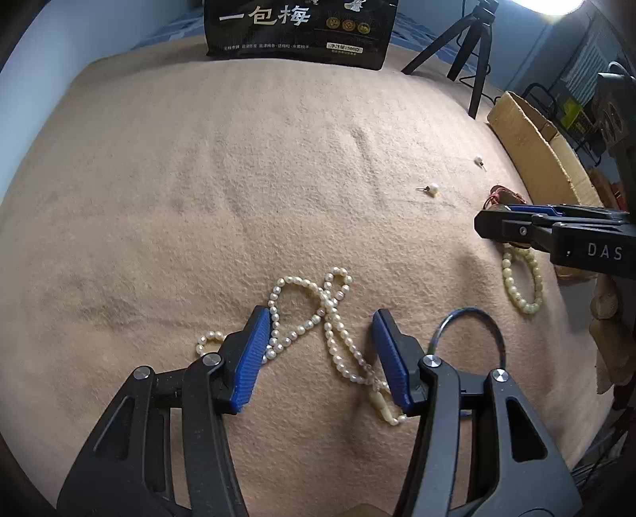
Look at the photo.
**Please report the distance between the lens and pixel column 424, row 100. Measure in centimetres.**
24.0 cm.

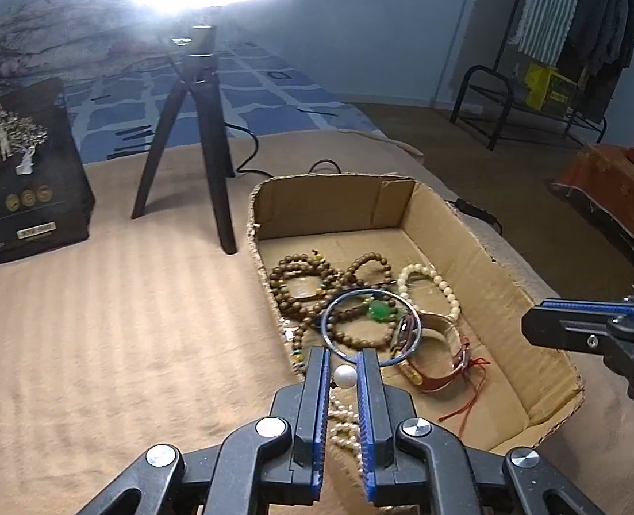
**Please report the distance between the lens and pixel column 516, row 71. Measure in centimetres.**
175.7 cm.

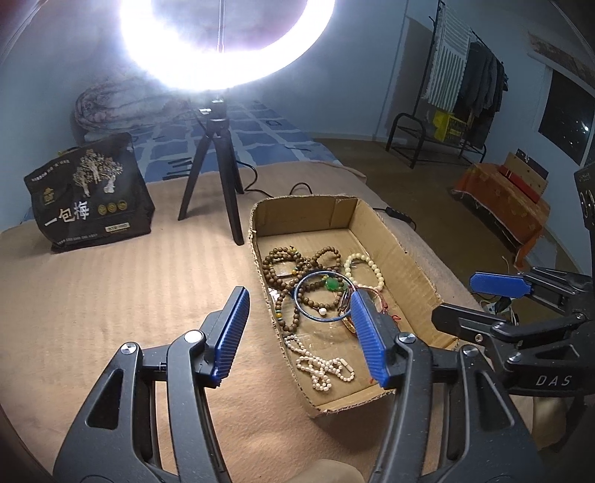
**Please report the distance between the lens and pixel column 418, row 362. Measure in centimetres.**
6.1 cm.

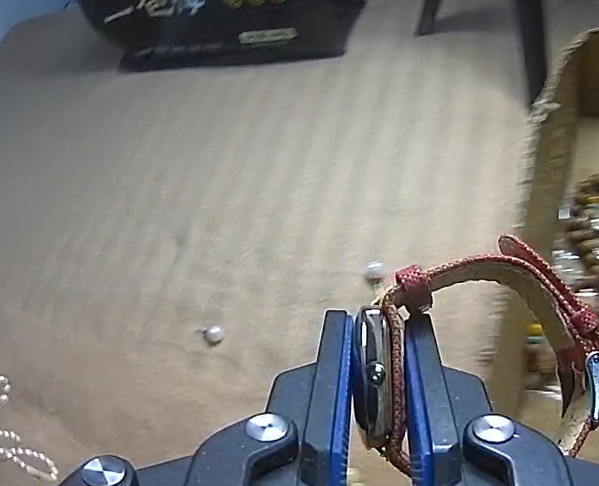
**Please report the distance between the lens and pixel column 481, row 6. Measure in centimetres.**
34.6 cm.

